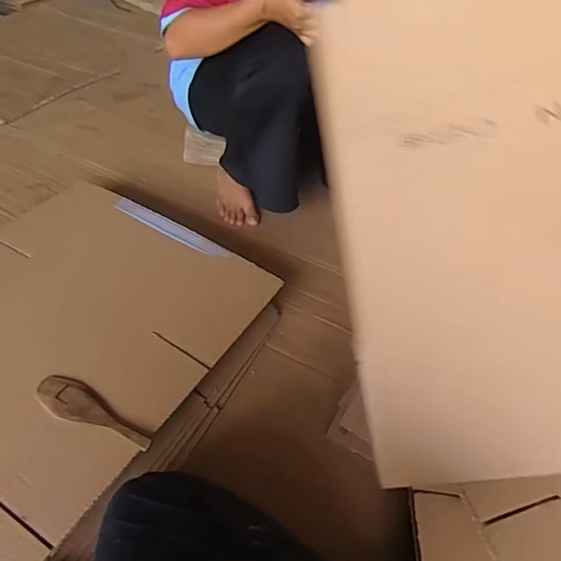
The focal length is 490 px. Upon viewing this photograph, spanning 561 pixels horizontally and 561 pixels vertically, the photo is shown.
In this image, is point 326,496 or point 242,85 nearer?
point 326,496

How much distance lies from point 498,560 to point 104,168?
1084 millimetres

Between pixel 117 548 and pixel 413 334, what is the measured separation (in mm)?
404

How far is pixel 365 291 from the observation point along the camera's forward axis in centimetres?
39.8

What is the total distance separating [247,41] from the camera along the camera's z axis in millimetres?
888

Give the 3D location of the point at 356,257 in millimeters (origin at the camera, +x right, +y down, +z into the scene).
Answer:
(61, -18, 397)

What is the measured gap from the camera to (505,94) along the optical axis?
375 millimetres

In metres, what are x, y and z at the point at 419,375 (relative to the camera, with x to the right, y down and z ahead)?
(0.111, 0.076, 0.395)

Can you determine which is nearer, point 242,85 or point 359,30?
point 359,30

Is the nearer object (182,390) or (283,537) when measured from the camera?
(283,537)

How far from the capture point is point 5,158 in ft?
3.592

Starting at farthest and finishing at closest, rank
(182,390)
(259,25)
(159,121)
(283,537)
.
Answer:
(159,121), (259,25), (182,390), (283,537)

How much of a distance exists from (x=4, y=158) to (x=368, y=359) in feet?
3.381

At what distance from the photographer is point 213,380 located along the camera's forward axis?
813mm

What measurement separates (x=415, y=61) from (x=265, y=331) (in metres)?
0.594

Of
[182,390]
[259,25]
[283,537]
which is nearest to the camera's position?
[283,537]

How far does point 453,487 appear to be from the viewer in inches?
25.13

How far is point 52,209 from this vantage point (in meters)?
0.970

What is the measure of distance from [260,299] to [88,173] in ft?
1.899

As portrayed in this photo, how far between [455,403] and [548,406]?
67 mm

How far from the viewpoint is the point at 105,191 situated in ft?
3.281

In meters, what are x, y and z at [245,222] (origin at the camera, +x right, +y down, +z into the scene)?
(-0.081, -0.132, 1.125)

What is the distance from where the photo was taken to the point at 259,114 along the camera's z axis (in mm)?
972
